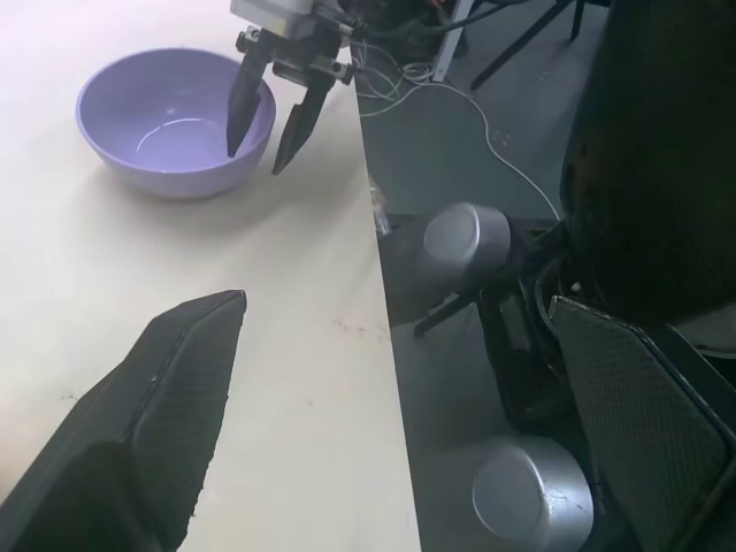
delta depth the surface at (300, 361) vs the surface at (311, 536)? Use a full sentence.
The depth offset of the surface at (300, 361) relative to the surface at (311, 536) is 0.046 meters.
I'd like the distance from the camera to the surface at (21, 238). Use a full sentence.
The z-distance from the camera to the surface at (21, 238) is 0.288 meters.
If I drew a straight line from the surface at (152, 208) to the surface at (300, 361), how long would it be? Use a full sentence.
Between the surface at (152, 208) and the surface at (300, 361), the distance is 0.151 meters.
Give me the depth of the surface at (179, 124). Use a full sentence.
In this image, the depth of the surface at (179, 124) is roughly 0.348 meters.
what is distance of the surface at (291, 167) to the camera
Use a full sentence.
Relative to the camera, the surface at (291, 167) sits at a depth of 0.350 meters.
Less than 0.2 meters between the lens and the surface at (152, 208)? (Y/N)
N
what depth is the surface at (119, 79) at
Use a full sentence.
The range from the camera to the surface at (119, 79) is 0.323 meters.
